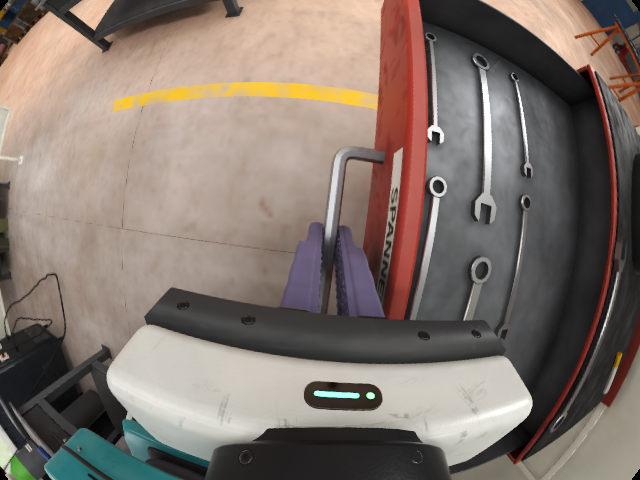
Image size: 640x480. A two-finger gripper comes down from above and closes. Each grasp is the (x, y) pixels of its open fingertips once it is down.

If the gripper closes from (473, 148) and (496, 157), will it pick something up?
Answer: Yes

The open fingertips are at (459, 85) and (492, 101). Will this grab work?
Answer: No

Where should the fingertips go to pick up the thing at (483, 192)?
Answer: [[470, 116], [497, 136]]

